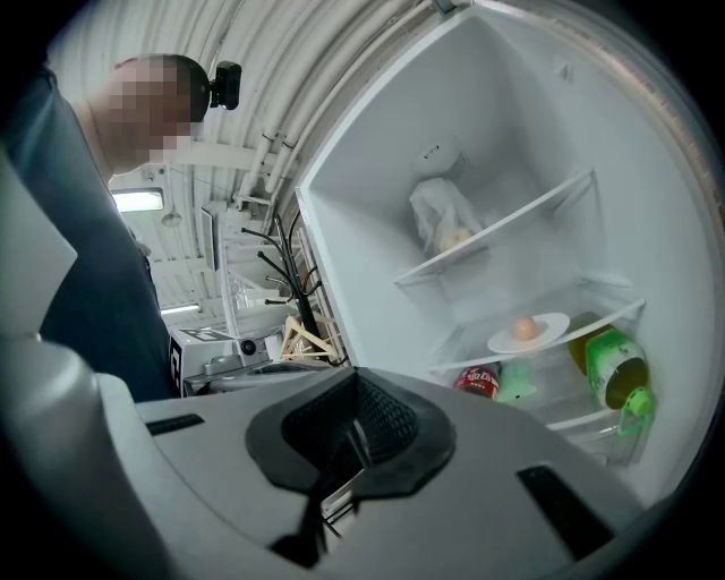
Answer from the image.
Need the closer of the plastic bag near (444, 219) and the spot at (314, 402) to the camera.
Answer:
the spot at (314, 402)
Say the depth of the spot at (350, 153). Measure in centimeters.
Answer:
approx. 25.8 centimeters
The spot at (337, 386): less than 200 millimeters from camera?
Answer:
yep
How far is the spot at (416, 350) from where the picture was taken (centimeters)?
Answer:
approx. 32.9 centimeters
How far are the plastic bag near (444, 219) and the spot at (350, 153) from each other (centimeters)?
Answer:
approx. 25.0 centimeters
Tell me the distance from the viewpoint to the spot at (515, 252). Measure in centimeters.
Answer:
approx. 38.7 centimeters
